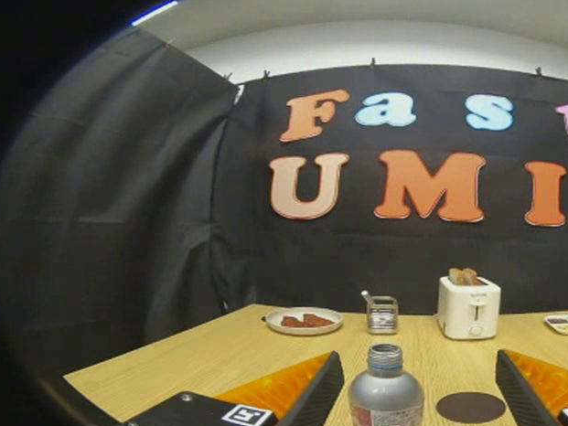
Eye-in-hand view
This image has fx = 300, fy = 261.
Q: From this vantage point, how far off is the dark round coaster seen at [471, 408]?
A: The depth of the dark round coaster seen at [471, 408] is 22.8 centimeters.
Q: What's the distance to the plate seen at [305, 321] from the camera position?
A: The plate seen at [305, 321] sits 68.1 centimeters from the camera.
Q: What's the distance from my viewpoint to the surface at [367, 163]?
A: Along the camera's viewing axis, the surface at [367, 163] is 85.4 centimeters out.
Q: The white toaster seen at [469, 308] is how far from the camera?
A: The distance from the camera to the white toaster seen at [469, 308] is 46.5 centimeters.
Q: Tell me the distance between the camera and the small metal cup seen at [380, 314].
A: By my estimate, the small metal cup seen at [380, 314] is 59.5 centimeters from the camera.
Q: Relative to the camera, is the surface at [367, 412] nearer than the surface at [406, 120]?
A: Yes.
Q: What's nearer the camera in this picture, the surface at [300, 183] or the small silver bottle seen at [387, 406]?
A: From the camera's viewpoint, the closer of the surface at [300, 183] and the small silver bottle seen at [387, 406] is the small silver bottle seen at [387, 406].
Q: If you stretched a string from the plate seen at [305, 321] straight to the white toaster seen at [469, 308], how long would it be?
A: Taking depth into account, the plate seen at [305, 321] and the white toaster seen at [469, 308] are 38.6 centimeters apart.
